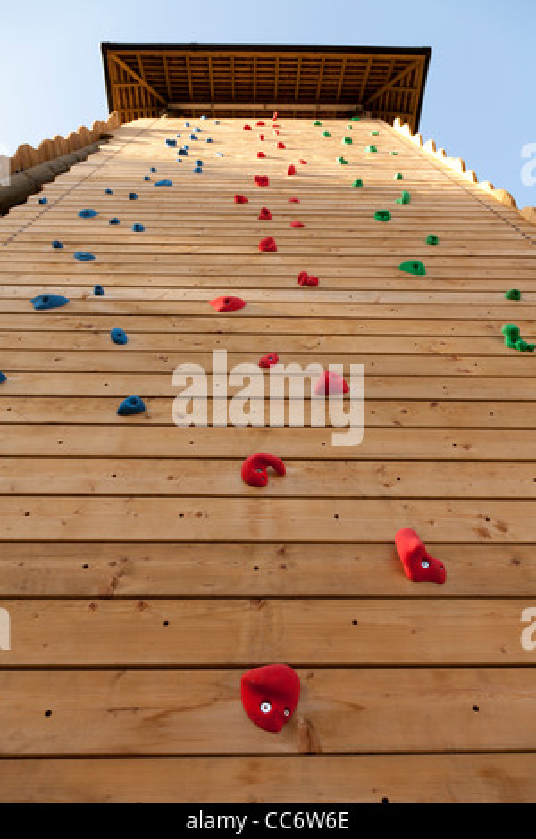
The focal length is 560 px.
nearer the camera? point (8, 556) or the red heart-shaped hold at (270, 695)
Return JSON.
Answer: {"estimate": "red heart-shaped hold at (270, 695)"}
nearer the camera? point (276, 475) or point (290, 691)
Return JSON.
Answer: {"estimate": "point (290, 691)"}
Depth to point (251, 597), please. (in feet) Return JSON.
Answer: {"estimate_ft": 4.1}
